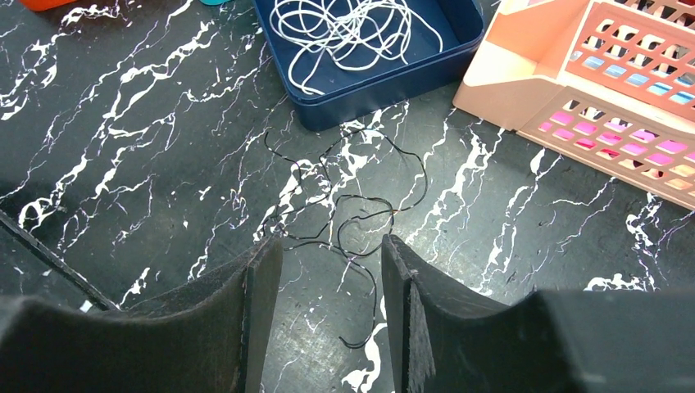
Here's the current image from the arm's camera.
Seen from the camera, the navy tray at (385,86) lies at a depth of thirty-two centimetres.
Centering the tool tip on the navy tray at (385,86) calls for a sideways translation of four centimetres to the right.
